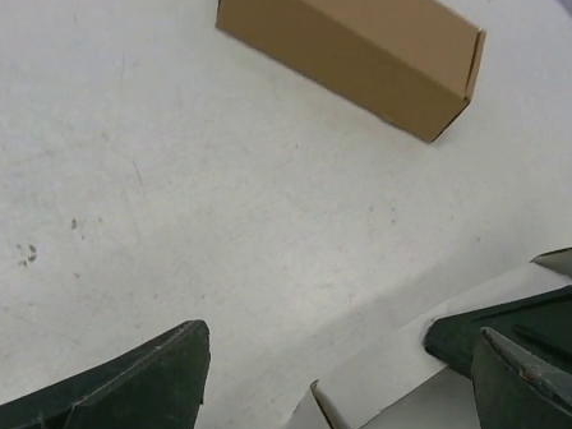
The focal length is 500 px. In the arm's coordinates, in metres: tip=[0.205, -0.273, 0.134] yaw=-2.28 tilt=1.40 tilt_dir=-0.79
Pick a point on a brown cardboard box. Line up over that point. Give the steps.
Brown cardboard box: pixel (359, 30)
Going straight down, the gripper lands at: (237, 418)
Error right in the image ≈ 0.036 m
Error up in the image ≈ 0.245 m
Image right, in the arm's axes = (cos(yaw), sin(yaw)) = (cos(-2.28), sin(-2.28)) = (-0.651, -0.759)
Image up, in the arm's axes = (-sin(yaw), cos(yaw)) = (0.759, -0.651)
Move = error right × image right + error up × image up = 0.036 × (-0.651, -0.759) + 0.245 × (0.759, -0.651) = (0.163, -0.187) m
Goal = tip + move = (0.205, -0.273) + (0.163, -0.187) = (0.368, -0.460) m
Length of the move = √(0.163² + (-0.187)²) = 0.248 m
Lined up before moving (within 0.02 m)? 0.248 ≥ 0.02, so no
